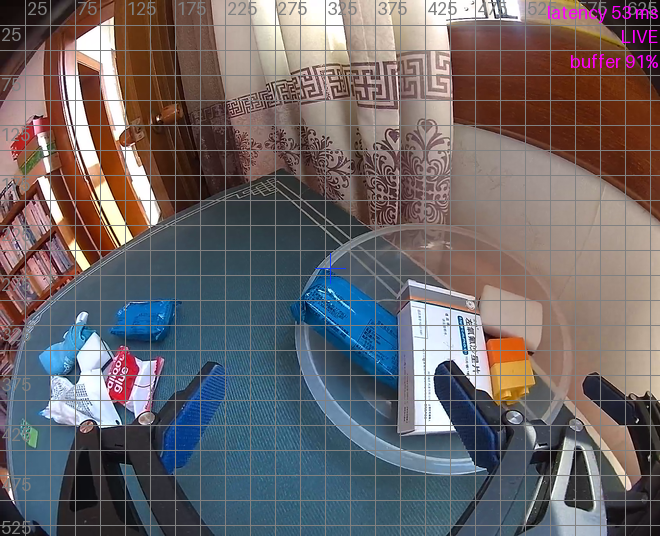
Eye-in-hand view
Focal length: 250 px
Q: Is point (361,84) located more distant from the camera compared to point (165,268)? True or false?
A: false
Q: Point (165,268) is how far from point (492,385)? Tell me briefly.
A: Roughly 39.2 centimeters.
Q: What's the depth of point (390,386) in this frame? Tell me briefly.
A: Depth: 16.9 centimeters.
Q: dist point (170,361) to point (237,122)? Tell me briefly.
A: Roughly 56.8 centimeters in a straight line.
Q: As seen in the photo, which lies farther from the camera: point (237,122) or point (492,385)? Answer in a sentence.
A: That's point (237,122).
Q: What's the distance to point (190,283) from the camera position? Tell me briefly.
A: About 27.6 centimeters from the camera.
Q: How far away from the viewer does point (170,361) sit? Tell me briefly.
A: About 20.2 centimeters.
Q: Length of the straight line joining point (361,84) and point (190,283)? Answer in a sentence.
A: It's about 28.9 centimeters.
